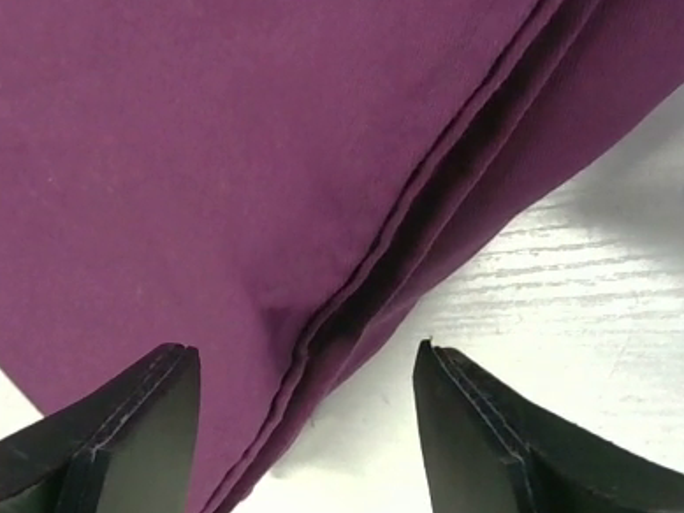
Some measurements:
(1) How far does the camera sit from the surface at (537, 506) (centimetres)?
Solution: 7.4 centimetres
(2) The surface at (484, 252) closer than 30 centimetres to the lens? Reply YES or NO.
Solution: YES
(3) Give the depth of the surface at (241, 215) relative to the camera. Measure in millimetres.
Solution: 171 millimetres
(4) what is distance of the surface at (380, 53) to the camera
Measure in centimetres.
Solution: 13.8 centimetres
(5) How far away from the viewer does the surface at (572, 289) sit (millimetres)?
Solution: 177 millimetres
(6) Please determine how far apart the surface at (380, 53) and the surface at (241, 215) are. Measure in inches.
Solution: 2.2 inches
